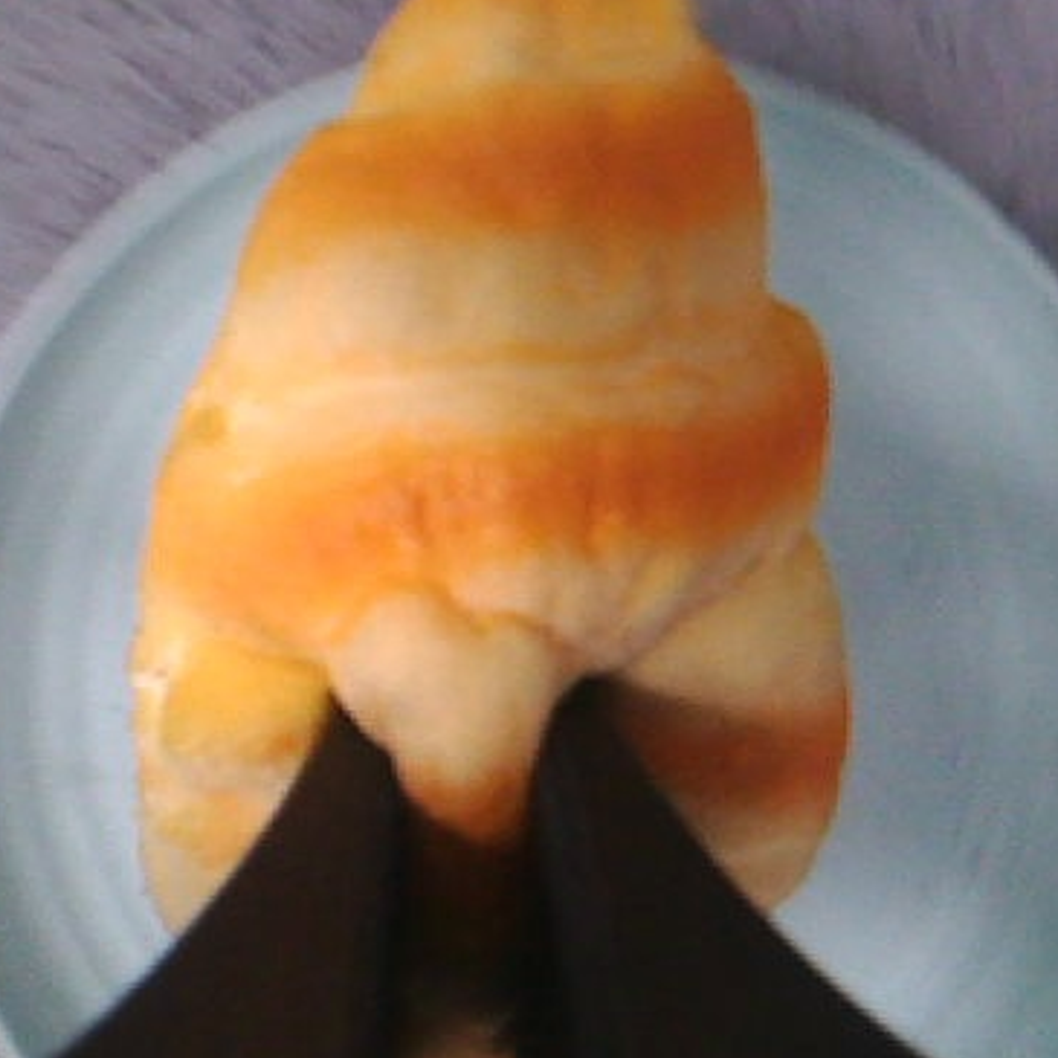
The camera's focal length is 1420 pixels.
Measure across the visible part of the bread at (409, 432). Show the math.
Physical size ≈ 6.0 cm
Opposite edges: (171, 446), (828, 409)
Size in the image = √((828 − 171)² + (446 − 409)²) = 658 px
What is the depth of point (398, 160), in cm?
11.8
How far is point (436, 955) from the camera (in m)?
0.076
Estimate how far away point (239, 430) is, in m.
0.119
